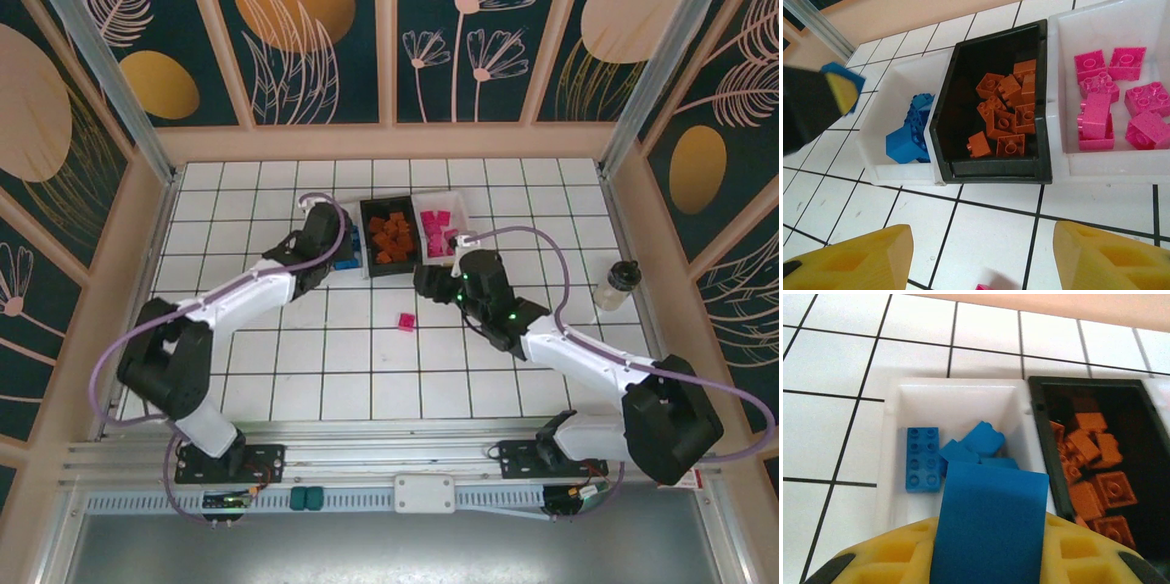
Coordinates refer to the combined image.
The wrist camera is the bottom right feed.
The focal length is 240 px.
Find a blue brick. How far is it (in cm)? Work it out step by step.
Location: (989, 518)
Edge pixels: (938, 522), (1043, 532)
Size in the image = sqrt((1043 - 938)^2 + (532 - 522)^2) = 105 px
Real size: about 2.8 cm
Distance = focal length * real size / size in the image = 240 * 2.8 / 105 = 6.4 cm
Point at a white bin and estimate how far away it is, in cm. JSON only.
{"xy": [959, 385], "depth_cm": 20.5}
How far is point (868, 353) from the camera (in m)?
0.306
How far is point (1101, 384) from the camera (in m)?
0.222
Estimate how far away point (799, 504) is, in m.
0.219
